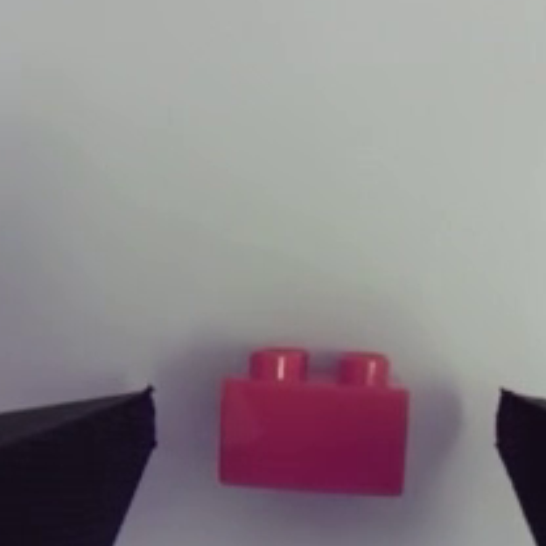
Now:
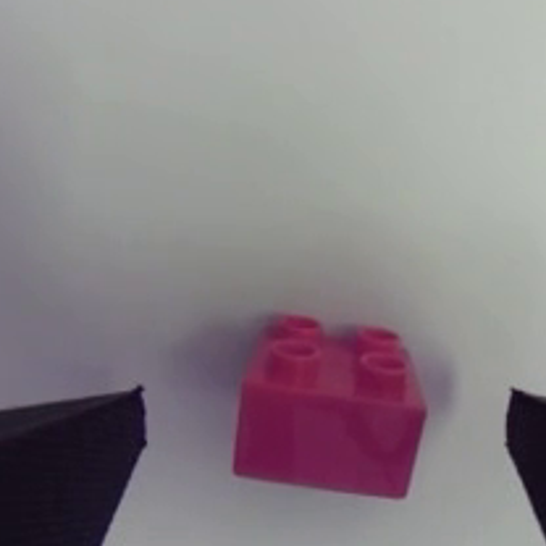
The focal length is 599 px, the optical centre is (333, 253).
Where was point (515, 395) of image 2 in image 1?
on the gripper
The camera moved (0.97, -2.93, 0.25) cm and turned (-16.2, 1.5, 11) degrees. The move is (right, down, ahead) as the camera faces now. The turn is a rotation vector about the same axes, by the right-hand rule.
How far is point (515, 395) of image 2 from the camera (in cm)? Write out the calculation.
Match in image 1: it moves with the camera, so can't triangulate
Depth ~ 10.3 cm
